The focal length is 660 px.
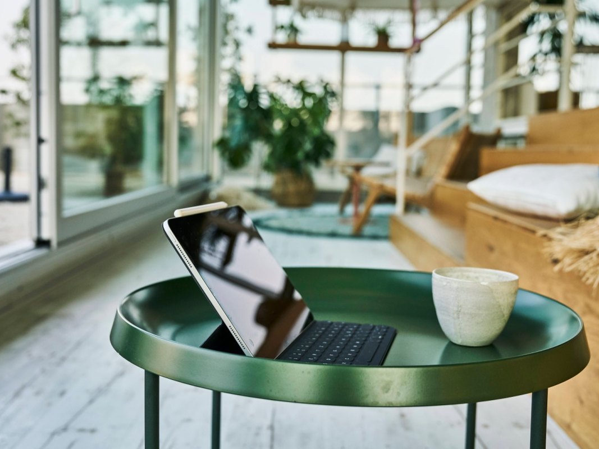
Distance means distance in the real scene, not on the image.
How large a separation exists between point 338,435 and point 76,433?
1.72 ft

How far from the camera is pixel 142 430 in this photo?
1.33 metres

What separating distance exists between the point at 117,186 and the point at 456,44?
516 centimetres

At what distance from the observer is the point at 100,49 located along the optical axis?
324cm

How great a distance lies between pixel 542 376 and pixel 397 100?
7210 mm

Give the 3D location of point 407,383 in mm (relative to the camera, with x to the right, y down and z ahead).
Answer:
(93, 137, 568)

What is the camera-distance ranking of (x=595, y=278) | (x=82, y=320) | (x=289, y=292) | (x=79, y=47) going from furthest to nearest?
(x=79, y=47) → (x=82, y=320) → (x=595, y=278) → (x=289, y=292)

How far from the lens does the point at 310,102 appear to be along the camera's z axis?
6.42 m

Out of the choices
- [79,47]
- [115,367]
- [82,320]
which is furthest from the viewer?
[79,47]

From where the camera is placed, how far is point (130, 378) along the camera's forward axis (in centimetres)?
163

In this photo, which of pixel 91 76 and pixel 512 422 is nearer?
pixel 512 422

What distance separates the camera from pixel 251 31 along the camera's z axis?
7244 millimetres

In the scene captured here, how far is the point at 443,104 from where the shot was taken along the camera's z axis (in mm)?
7555

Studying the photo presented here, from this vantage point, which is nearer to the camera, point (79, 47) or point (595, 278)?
point (595, 278)

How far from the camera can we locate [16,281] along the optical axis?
7.37 feet

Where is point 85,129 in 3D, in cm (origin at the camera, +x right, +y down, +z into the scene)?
(-99, -44, 303)

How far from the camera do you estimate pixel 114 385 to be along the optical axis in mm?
1572

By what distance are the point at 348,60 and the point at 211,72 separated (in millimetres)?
1702

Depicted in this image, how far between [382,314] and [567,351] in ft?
1.03

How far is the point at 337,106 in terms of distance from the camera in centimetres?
754

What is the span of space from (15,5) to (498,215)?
250 cm

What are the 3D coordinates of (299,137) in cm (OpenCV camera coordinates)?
(0, -83, 622)

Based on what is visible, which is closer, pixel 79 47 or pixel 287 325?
pixel 287 325
